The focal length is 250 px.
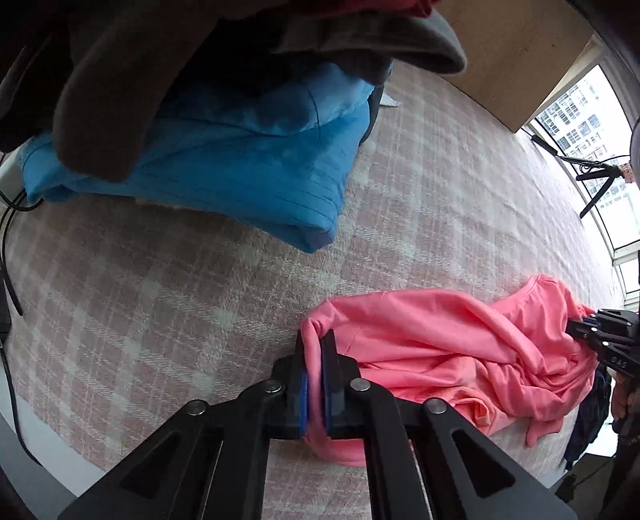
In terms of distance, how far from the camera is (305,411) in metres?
0.071

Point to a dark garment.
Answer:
(592, 416)

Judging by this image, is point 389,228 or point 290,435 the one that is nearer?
point 290,435

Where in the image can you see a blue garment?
[240,169]

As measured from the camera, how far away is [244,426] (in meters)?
0.057

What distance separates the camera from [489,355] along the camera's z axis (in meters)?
0.122

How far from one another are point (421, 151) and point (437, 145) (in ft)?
0.089

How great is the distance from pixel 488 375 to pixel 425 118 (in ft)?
0.755

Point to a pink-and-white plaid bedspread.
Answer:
(160, 304)

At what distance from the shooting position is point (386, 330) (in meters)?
0.122

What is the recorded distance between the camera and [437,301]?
127 mm

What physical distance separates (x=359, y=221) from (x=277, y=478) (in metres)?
0.154

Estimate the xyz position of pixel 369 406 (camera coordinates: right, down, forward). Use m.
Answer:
(0.016, 0.041, 0.066)

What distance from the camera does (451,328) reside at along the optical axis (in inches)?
4.85

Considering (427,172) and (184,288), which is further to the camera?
(427,172)

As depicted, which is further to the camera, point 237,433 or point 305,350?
point 305,350

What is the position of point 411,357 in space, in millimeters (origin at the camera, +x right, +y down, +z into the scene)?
(51, 46, 119)

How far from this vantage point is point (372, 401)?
6.8 cm

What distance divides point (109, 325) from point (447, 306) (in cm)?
19.1

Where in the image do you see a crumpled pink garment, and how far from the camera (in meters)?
[439,352], 0.120 meters

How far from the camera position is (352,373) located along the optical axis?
0.285 ft
